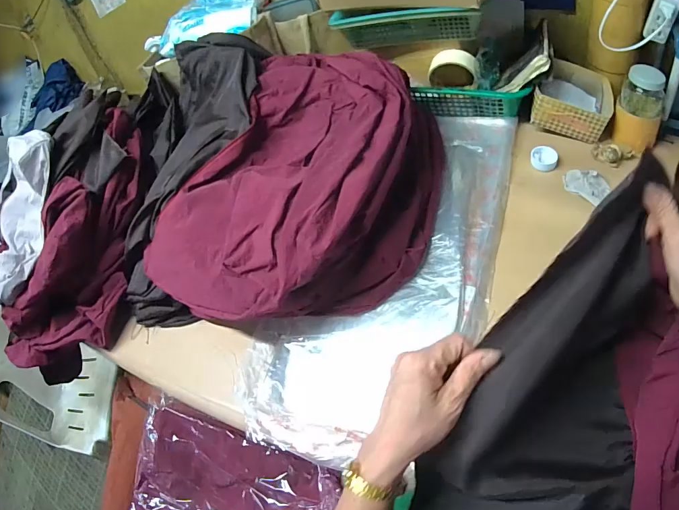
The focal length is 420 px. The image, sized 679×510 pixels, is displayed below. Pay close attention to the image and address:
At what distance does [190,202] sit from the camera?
1.692 ft

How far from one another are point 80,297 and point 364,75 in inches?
21.99

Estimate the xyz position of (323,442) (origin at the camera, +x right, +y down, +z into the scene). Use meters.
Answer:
(-0.027, 0.205, 0.429)

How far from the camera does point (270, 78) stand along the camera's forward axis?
1.968ft

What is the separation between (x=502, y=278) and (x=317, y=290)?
226 mm

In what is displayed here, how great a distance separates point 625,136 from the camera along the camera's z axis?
0.521m

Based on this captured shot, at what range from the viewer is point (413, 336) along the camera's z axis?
0.473 metres

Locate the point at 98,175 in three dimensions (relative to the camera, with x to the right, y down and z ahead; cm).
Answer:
(-43.0, -13.7, 62.5)

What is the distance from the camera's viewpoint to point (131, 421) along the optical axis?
65.3 cm

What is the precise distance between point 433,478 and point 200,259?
1.155 ft

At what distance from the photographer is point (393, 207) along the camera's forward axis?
1.698 feet

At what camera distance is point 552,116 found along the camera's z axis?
1.861ft

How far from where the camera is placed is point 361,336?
48.8 cm

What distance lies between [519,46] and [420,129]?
286 millimetres

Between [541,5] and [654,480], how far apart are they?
774mm

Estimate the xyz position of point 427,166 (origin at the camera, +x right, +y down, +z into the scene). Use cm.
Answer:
(12.1, -12.5, 56.6)

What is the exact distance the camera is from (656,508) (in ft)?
0.783
